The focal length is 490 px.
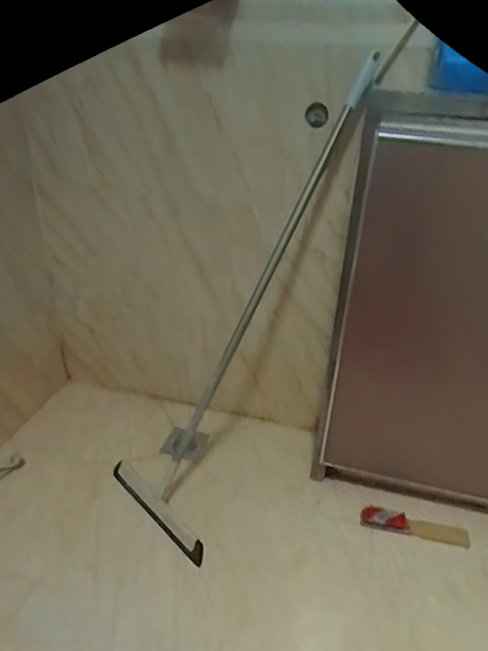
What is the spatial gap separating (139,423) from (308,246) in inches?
24.08

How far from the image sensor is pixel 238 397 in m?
1.243

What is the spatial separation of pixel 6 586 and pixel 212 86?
1034 mm

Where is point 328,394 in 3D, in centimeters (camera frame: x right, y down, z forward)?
(16.6, 13.6, 95.5)

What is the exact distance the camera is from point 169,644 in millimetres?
837

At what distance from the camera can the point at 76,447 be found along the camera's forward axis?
3.949 feet

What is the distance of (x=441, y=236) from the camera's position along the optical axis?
2.869 feet

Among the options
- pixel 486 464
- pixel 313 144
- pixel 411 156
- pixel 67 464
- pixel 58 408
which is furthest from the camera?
pixel 58 408

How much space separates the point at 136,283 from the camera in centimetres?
118.5

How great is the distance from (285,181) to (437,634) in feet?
2.801

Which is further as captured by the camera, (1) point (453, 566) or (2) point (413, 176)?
(1) point (453, 566)

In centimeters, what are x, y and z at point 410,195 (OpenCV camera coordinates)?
(27.7, -21.6, 80.8)

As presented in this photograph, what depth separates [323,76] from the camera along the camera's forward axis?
2.942ft

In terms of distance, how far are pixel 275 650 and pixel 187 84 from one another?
3.312 ft

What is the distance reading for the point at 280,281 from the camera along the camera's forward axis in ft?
3.496

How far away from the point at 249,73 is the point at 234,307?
496mm

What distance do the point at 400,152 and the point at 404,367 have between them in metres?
0.422

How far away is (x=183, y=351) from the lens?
1.233 m

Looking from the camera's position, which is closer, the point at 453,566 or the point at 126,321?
the point at 453,566

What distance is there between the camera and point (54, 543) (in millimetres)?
1021

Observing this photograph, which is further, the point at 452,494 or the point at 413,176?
the point at 452,494

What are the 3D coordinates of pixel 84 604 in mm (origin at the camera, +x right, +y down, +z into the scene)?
(-295, 515, 894)

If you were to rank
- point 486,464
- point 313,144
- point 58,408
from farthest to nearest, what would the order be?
point 58,408
point 486,464
point 313,144
